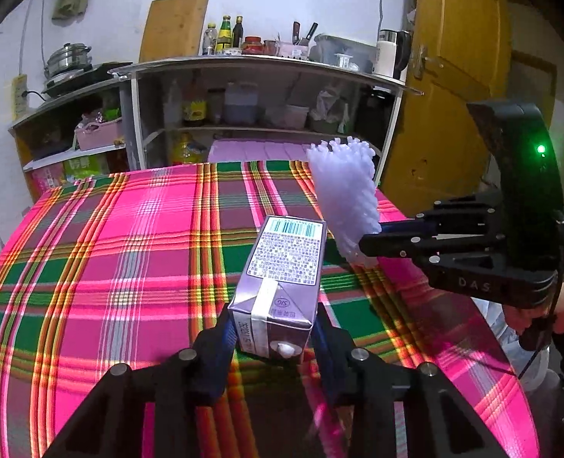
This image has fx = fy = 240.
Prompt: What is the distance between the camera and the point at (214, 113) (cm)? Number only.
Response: 101.7

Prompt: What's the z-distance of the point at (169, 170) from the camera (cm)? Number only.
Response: 33.1

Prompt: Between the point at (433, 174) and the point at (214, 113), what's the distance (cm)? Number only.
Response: 121.4

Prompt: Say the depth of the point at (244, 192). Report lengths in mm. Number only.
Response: 296

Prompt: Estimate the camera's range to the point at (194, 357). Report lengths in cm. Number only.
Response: 7.1

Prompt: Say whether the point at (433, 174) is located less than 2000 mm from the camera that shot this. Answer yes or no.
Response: yes

